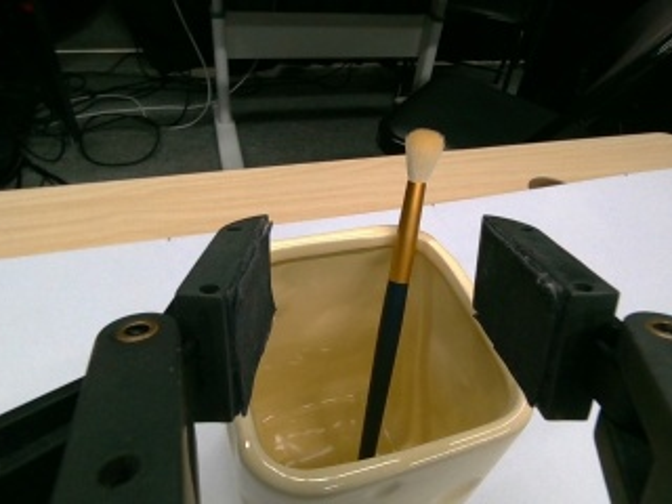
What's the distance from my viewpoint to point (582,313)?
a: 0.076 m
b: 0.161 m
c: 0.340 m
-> a
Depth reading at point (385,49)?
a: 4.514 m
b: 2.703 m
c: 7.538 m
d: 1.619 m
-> d
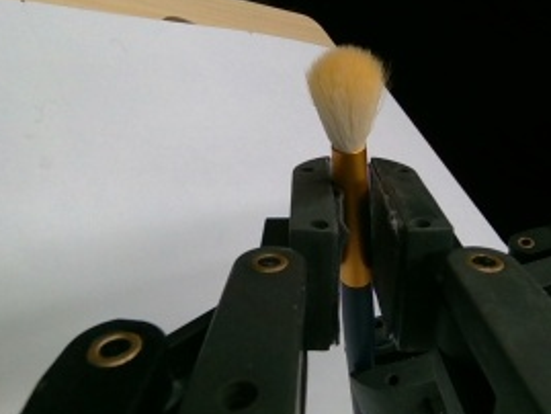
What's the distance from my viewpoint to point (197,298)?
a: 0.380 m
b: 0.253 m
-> b
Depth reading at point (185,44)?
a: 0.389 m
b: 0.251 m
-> a
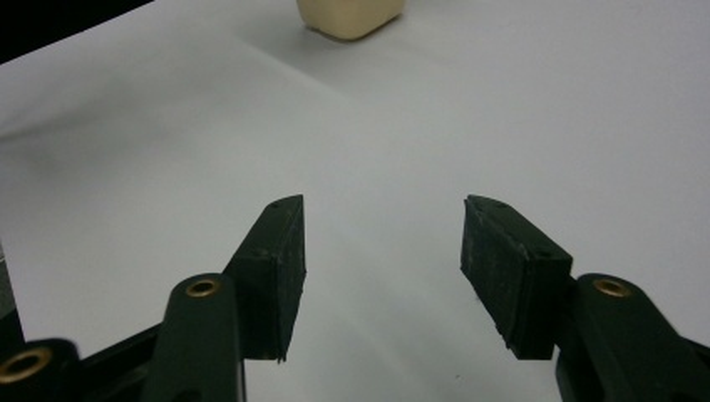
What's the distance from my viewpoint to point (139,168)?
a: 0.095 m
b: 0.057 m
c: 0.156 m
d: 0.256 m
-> d
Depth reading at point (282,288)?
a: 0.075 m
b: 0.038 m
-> a
